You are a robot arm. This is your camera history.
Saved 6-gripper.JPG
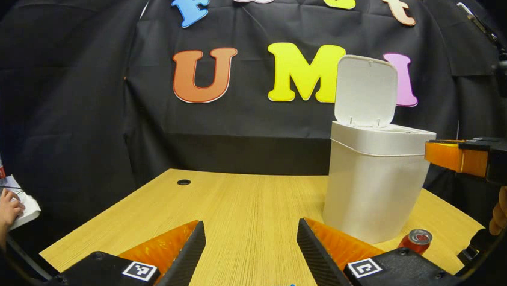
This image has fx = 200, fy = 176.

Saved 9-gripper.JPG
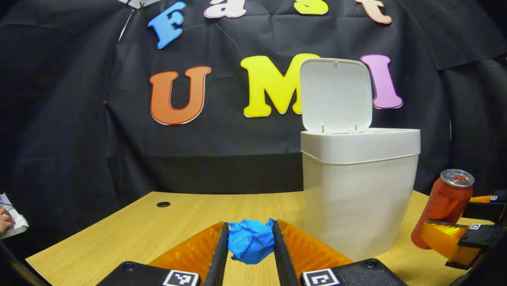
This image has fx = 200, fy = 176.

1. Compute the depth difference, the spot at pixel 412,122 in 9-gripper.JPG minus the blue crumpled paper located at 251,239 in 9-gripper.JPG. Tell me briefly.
About 20 inches further away.
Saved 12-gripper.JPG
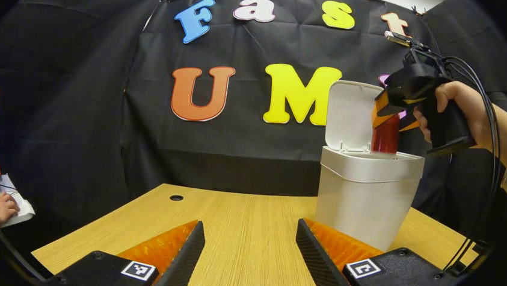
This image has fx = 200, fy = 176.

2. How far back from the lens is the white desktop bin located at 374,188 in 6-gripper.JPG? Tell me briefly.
Roughly 10 inches.
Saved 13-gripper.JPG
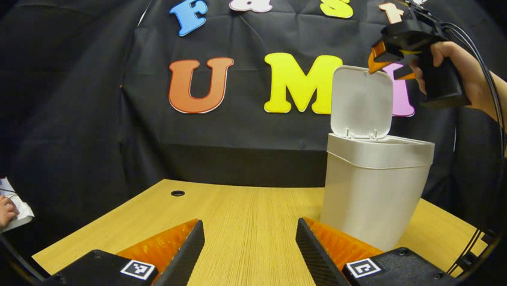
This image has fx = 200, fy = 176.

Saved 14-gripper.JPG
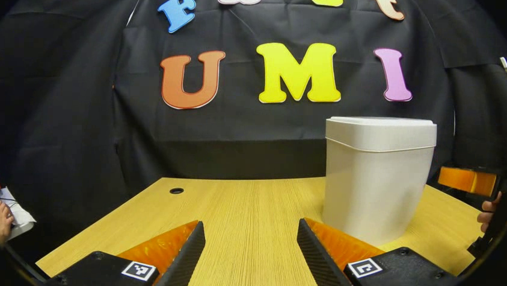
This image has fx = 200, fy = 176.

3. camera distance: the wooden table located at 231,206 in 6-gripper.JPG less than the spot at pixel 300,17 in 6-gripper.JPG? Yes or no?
yes
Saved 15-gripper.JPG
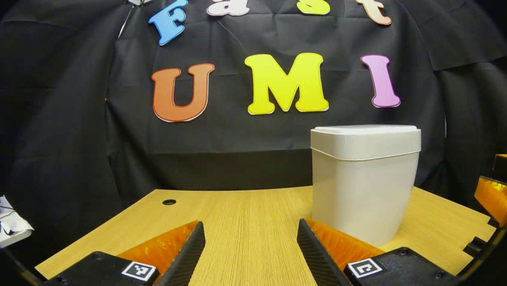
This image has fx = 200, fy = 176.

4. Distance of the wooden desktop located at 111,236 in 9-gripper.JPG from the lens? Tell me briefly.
I'd say 13 inches.
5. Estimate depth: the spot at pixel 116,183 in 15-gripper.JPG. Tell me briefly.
28 inches, roughly.
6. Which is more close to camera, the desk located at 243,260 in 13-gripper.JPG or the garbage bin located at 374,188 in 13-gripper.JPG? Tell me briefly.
Going with the garbage bin.
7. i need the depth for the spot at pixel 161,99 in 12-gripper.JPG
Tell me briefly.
About 30 inches.
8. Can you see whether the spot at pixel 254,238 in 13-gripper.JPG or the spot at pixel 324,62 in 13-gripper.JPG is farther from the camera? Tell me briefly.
It's the spot at pixel 324,62 in 13-gripper.JPG.
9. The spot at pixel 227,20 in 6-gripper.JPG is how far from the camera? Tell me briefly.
About 28 inches.
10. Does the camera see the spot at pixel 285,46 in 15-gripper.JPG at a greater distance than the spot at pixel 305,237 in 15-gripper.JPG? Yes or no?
yes
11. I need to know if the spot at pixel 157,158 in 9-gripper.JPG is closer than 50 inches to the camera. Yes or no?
yes
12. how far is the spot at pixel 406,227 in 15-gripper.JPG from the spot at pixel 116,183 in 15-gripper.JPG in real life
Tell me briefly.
Around 44 inches, point to point.
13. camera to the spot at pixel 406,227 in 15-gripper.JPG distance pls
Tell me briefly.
Maybe 13 inches.
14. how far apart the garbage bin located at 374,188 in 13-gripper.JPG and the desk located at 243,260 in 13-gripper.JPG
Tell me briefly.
Estimated: 11 inches.
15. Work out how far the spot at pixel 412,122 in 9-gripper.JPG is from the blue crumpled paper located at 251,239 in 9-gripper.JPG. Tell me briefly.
About 35 inches apart.
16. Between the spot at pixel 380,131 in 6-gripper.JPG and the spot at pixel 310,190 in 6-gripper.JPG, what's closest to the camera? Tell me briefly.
I'd say the spot at pixel 380,131 in 6-gripper.JPG.
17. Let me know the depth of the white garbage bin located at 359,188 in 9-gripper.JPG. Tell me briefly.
Its depth is about 9 inches.
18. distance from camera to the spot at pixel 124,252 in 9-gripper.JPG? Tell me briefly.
It's roughly 11 inches from the lens.
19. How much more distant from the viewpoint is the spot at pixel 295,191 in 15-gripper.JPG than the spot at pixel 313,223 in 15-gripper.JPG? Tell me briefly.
About 22 inches further away.
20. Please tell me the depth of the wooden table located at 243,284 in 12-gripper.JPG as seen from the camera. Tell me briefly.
Its depth is about 10 inches.
